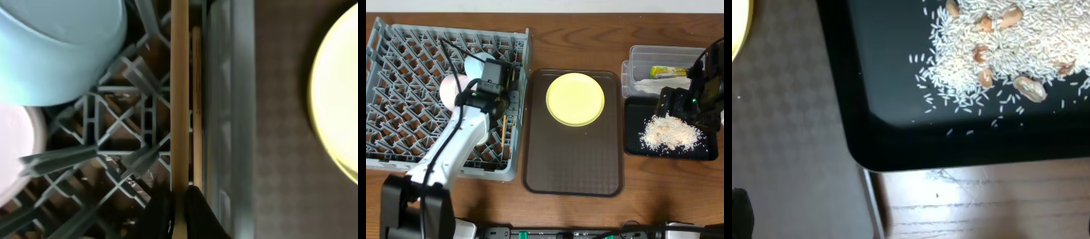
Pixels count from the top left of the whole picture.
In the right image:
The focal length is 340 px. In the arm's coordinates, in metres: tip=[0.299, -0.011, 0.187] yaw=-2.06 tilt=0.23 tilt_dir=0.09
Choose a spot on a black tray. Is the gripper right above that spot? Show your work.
Black tray: pixel (879, 65)
Spot straight below the gripper: (947, 81)
Error right in the picture ≈ -0.057 m
Error up in the picture ≈ 0.012 m
Picture right, in the arm's axes = (cos(yaw), sin(yaw)) = (cos(-2.06), sin(-2.06)) = (-0.470, -0.883)
Picture up, in the arm's axes = (-sin(yaw), cos(yaw)) = (0.883, -0.470)
Move = error right × picture right + error up × picture up = -0.057 × (-0.470, -0.883) + 0.012 × (0.883, -0.470) = (0.037, 0.045) m
Target = tip + move = (0.299, -0.011) + (0.037, 0.045) = (0.336, 0.034) m
Length of the move = √(0.037² + 0.045²) = 0.058 m
Lined up (within 0.02 m)? 0.058 ≥ 0.02, so no
